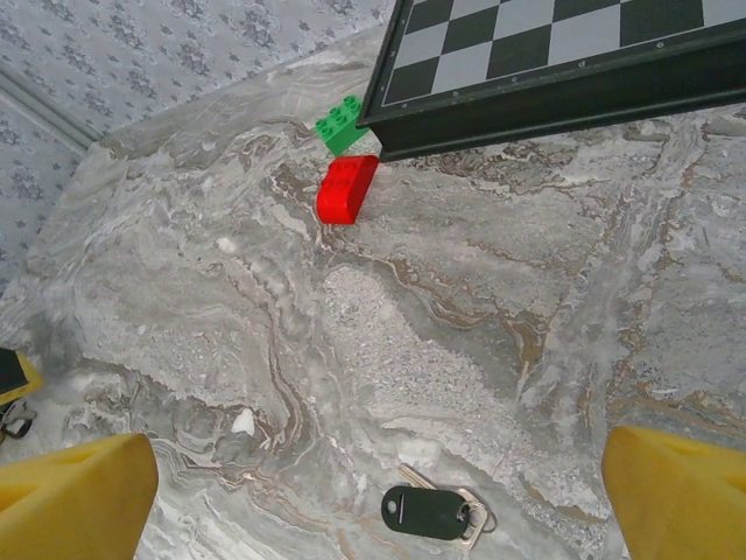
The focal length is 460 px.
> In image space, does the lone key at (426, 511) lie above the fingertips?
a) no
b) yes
a
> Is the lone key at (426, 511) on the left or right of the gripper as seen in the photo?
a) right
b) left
a
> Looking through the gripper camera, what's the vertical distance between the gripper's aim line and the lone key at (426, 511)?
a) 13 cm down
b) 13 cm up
a
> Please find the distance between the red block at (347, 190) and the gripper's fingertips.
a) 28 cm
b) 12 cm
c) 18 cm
a
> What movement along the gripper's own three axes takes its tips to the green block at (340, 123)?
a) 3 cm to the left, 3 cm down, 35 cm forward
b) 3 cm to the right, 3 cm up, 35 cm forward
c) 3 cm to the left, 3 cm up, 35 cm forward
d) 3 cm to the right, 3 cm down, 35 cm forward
c
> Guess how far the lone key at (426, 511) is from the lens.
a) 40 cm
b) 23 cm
b
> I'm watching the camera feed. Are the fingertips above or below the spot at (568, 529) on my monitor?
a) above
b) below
a
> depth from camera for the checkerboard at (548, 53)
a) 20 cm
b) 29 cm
b
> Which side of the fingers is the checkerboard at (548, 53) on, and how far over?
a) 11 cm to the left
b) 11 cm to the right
b
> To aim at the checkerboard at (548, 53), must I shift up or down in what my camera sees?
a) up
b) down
a
